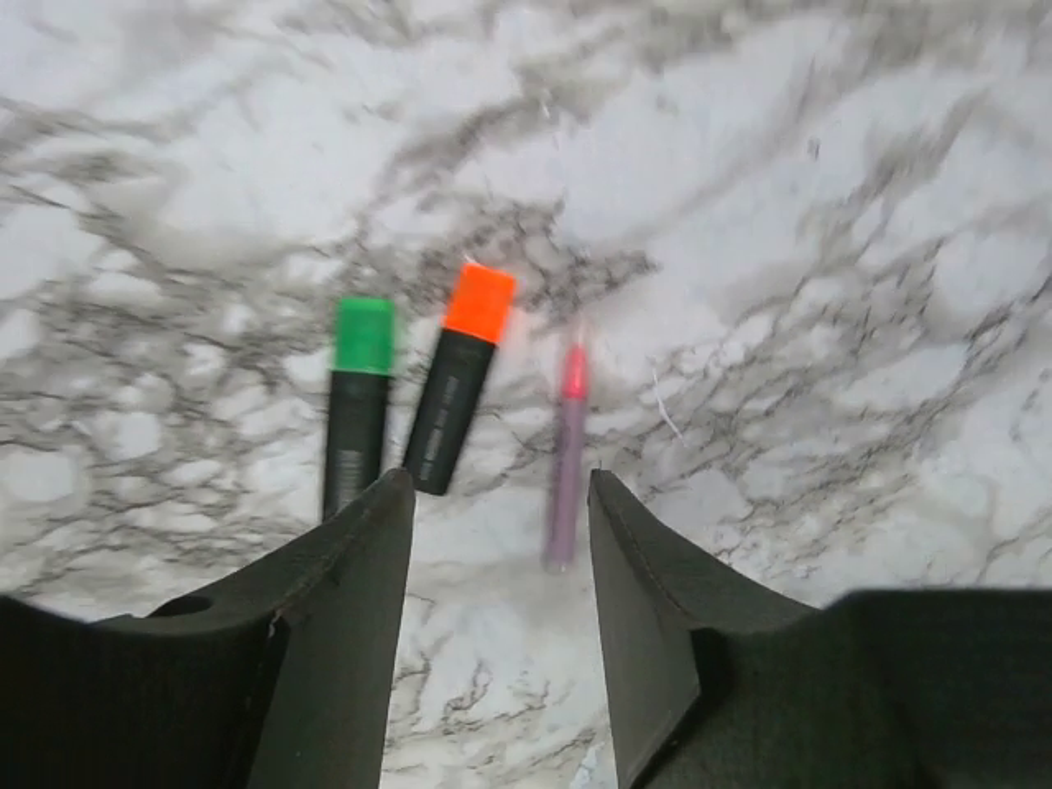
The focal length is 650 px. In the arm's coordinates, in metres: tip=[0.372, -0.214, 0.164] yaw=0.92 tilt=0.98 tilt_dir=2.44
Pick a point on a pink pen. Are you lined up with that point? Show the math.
Pink pen: at (561, 543)
Where the gripper would land, going straight down: (491, 476)
Error right in the picture ≈ 0.033 m
Error up in the picture ≈ -0.032 m
Picture right, in the arm's axes = (cos(yaw), sin(yaw)) = (cos(0.92), sin(0.92)) = (0.606, 0.796)
Picture up, in the arm's axes = (-sin(yaw), cos(yaw)) = (-0.796, 0.606)
Move = error right * picture right + error up * picture up = 0.033 * (0.606, 0.796) + (-0.032) * (-0.796, 0.606) = (0.045, 0.007) m
New position = tip + move = (0.372, -0.214) + (0.045, 0.007) = (0.417, -0.207) m
Length of the move = sqrt(0.045^2 + 0.007^2) = 0.046 m
Lined up (within 0.02 m)? 0.046 >= 0.02, so no
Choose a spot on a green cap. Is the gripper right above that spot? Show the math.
Green cap: at (364, 319)
Where the gripper would land, going straight down: (491, 476)
Error right in the picture ≈ -0.058 m
Error up in the picture ≈ 0.069 m
Picture right, in the arm's axes = (cos(yaw), sin(yaw)) = (cos(0.92), sin(0.92)) = (0.606, 0.796)
Picture up, in the arm's axes = (-sin(yaw), cos(yaw)) = (-0.796, 0.606)
Move = error right * picture right + error up * picture up = -0.058 * (0.606, 0.796) + 0.069 * (-0.796, 0.606) = (-0.090, -0.004) m
New position = tip + move = (0.372, -0.214) + (-0.090, -0.004) = (0.282, -0.218) m
Length of the move = sqrt((-0.090)^2 + (-0.004)^2) = 0.090 m
Lined up (within 0.02 m)? 0.090 >= 0.02, so no
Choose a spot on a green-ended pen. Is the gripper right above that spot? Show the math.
Green-ended pen: at (359, 385)
Where the gripper would land, going straight down: (491, 476)
Error right in the picture ≈ -0.059 m
Error up in the picture ≈ 0.039 m
Picture right, in the arm's axes = (cos(yaw), sin(yaw)) = (cos(0.92), sin(0.92)) = (0.606, 0.796)
Picture up, in the arm's axes = (-sin(yaw), cos(yaw)) = (-0.796, 0.606)
Move = error right * picture right + error up * picture up = -0.059 * (0.606, 0.796) + 0.039 * (-0.796, 0.606) = (-0.067, -0.023) m
New position = tip + move = (0.372, -0.214) + (-0.067, -0.023) = (0.305, -0.237) m
Length of the move = sqrt((-0.067)^2 + (-0.023)^2) = 0.071 m
Lined up (within 0.02 m)? 0.071 >= 0.02, so no
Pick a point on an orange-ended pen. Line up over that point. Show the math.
Orange-ended pen: at (477, 316)
Where the gripper would land, going straight down: (491, 476)
Error right in the picture ≈ -0.007 m
Error up in the picture ≈ 0.072 m
Picture right, in the arm's axes = (cos(yaw), sin(yaw)) = (cos(0.92), sin(0.92)) = (0.606, 0.796)
Picture up, in the arm's axes = (-sin(yaw), cos(yaw)) = (-0.796, 0.606)
Move = error right * picture right + error up * picture up = -0.007 * (0.606, 0.796) + 0.072 * (-0.796, 0.606) = (-0.062, 0.038) m
New position = tip + move = (0.372, -0.214) + (-0.062, 0.038) = (0.310, -0.176) m
Length of the move = sqrt((-0.062)^2 + 0.038^2) = 0.073 m
Lined up to begin with (within 0.02 m)? 0.073 >= 0.02, so no
